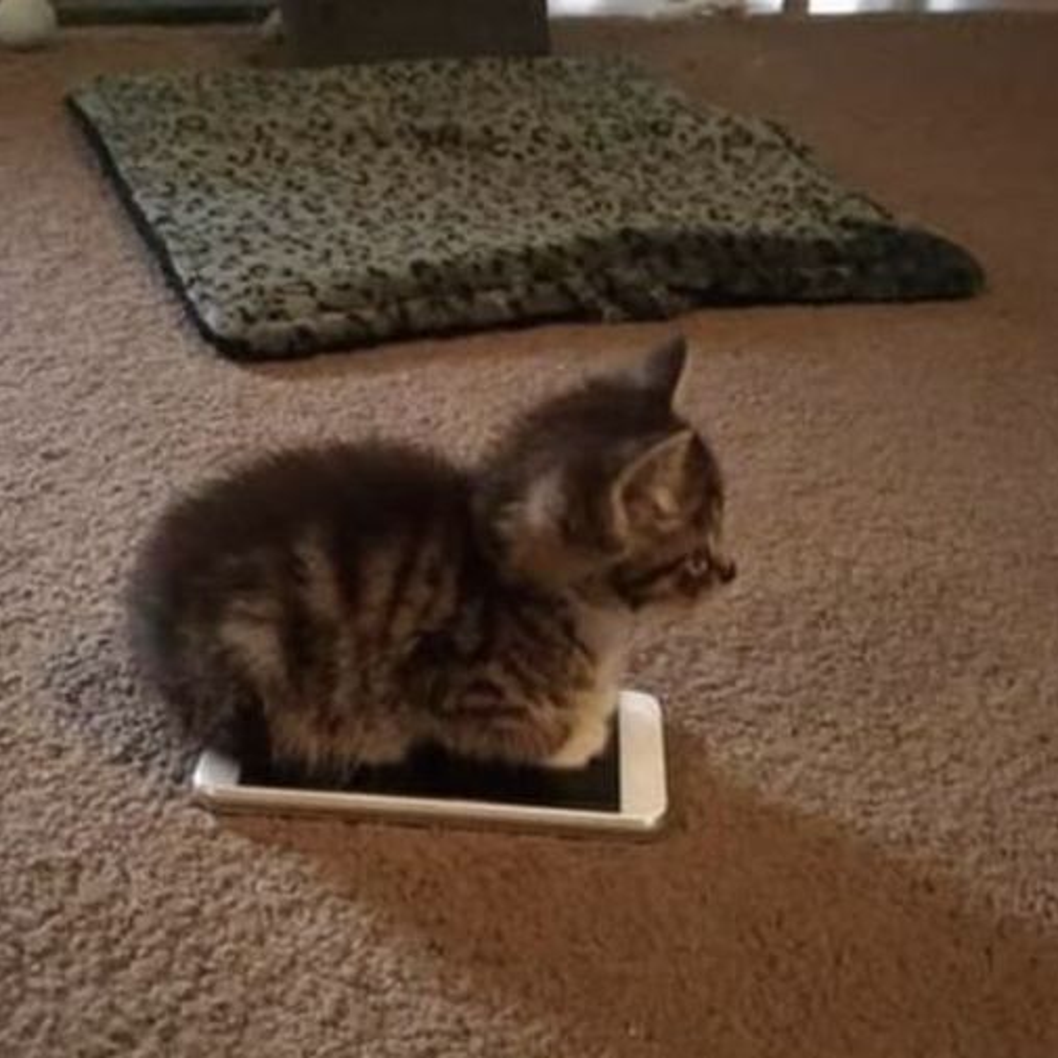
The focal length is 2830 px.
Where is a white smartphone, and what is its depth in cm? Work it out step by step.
Location: (474, 788)
Endpoints: (202, 797), (663, 780)
Span in pixels = sqrt((663 - 202)^2 + (797 - 780)^2) = 461 px
True span: about 15.1 cm
Distance = focal length * true span / span in pixels = 2830 * 15.1 / 461 = 92.7 cm
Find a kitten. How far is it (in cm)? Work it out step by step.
Location: (434, 583)
Endpoints: (145, 667), (723, 499)
Span in pixels = sqrt((723 - 145)^2 + (667 - 499)^2) = 602 px
True span: about 19.3 cm
Distance = focal length * true span / span in pixels = 2830 * 19.3 / 602 = 90.7 cm
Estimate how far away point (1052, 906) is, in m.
0.916
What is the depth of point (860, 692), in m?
1.002
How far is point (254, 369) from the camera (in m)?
1.181
